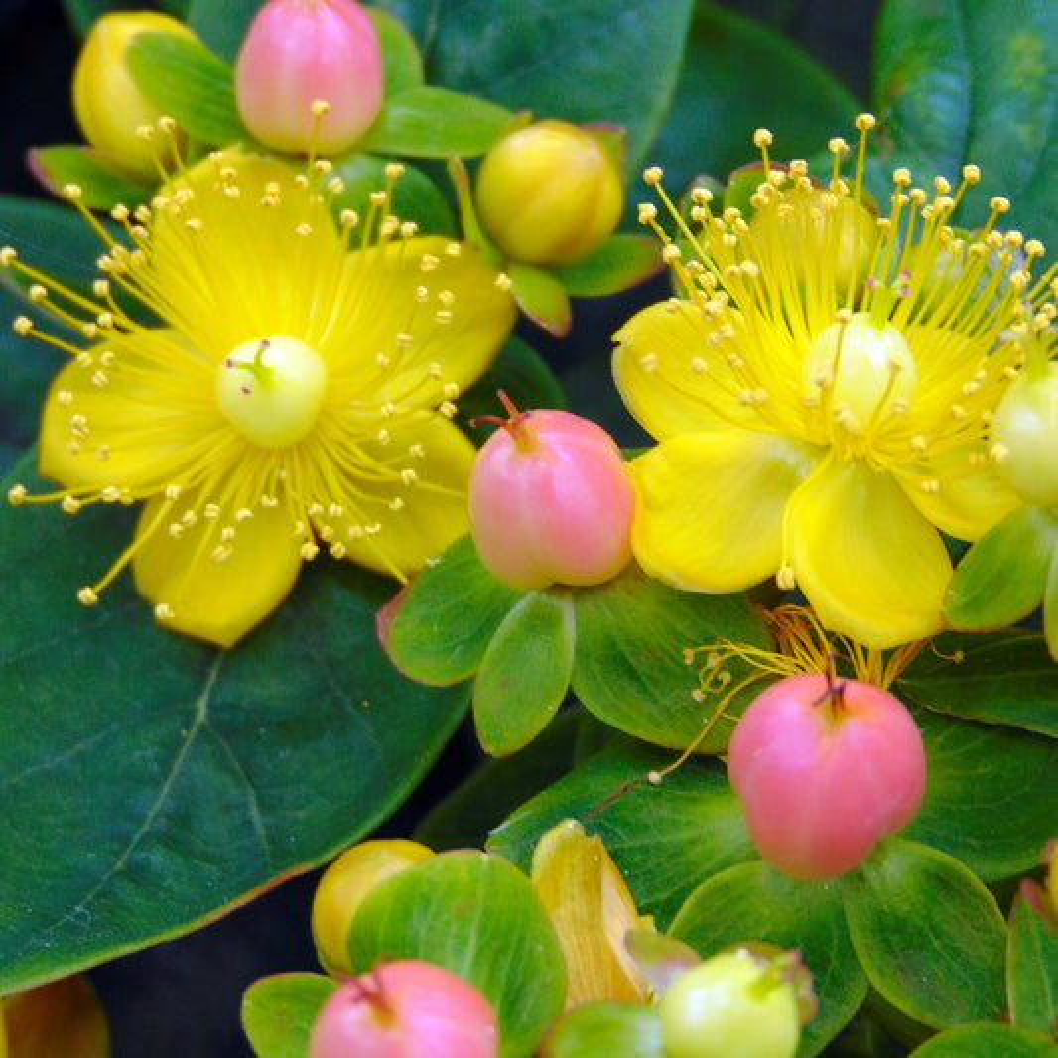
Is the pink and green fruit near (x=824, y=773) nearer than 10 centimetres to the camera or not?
nope
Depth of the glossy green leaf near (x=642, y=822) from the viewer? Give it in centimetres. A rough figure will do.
15 centimetres
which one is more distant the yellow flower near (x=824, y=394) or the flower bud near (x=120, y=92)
the flower bud
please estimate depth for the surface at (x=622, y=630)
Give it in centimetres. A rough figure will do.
15 centimetres
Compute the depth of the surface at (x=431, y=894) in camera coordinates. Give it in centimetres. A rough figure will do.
14 centimetres
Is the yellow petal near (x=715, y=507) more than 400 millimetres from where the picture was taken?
nope
